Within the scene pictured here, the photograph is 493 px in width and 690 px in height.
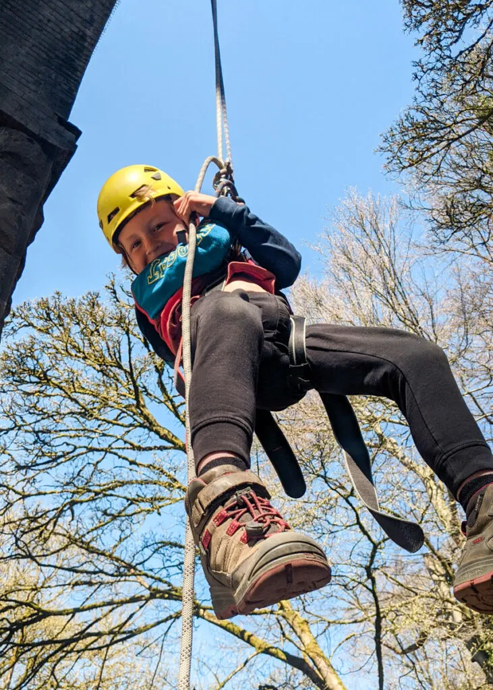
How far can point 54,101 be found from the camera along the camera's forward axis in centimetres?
244

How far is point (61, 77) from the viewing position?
2.46 meters

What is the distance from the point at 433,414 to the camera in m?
1.76

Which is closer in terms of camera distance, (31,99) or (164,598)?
(31,99)

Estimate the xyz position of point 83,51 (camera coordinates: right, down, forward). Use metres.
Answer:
(-0.61, -1.11, 2.55)

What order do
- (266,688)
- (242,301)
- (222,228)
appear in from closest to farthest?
(242,301) < (222,228) < (266,688)

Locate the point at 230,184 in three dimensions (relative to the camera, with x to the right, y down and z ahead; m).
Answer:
(-0.06, -0.61, 2.58)

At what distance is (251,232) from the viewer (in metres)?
2.34

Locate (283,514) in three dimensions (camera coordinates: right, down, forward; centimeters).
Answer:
(37, 171, 682)

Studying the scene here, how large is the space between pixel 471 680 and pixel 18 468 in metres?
4.50

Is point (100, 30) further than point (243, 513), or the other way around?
point (100, 30)

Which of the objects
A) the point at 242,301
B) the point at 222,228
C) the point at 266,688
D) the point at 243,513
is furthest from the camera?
the point at 266,688

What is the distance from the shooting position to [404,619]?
605cm

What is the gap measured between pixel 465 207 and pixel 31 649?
519cm

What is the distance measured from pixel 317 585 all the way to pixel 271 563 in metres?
0.19

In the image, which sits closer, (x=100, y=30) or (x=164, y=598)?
(x=100, y=30)

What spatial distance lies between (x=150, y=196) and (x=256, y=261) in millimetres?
513

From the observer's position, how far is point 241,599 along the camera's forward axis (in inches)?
53.4

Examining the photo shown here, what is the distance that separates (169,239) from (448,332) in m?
7.45

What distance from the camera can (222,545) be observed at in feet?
4.89

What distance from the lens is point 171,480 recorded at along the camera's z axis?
7.32 meters

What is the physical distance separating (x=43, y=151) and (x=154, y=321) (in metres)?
0.71

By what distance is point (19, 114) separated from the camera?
7.61ft
